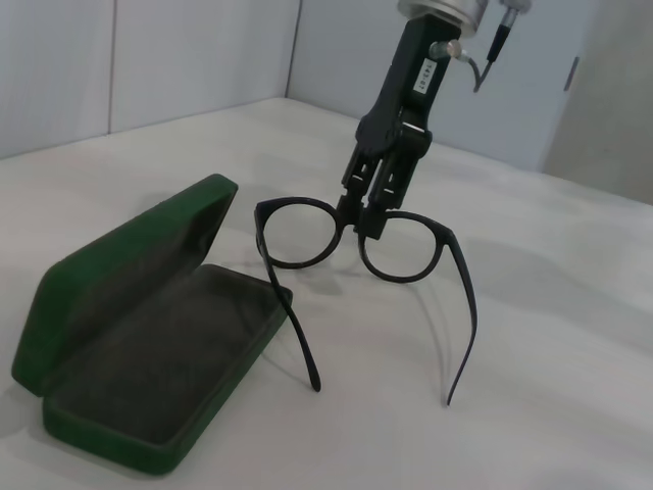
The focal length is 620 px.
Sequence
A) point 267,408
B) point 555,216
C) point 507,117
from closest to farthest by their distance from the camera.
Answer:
point 267,408 < point 555,216 < point 507,117

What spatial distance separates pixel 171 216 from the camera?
1.008 feet

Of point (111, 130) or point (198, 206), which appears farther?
point (111, 130)

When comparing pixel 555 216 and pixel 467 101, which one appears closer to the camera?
pixel 555 216

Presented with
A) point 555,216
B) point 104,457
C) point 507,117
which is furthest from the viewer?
point 507,117

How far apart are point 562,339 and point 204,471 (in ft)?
0.92

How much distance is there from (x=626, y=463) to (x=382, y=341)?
0.15 m

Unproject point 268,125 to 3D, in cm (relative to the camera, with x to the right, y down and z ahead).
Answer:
(-6.6, -15.8, 79.8)

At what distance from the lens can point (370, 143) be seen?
41.4 centimetres

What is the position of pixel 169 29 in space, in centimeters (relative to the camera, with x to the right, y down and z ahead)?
(-15.7, -22.9, 65.4)

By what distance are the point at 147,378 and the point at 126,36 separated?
413 mm

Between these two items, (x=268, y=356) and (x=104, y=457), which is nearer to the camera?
(x=104, y=457)

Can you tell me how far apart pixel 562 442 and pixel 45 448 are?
0.847 ft

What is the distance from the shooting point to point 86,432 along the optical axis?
0.881ft

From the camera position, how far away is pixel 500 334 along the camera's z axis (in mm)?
431

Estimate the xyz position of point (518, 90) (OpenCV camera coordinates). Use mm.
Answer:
(262, -208, 826)

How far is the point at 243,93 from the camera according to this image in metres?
0.84

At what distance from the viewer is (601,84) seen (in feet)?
2.63

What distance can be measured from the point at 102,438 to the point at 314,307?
17.8 cm

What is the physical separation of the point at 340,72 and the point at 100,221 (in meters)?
0.54

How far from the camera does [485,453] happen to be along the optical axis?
318mm

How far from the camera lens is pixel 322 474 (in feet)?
0.94

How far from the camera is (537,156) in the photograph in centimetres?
84.8
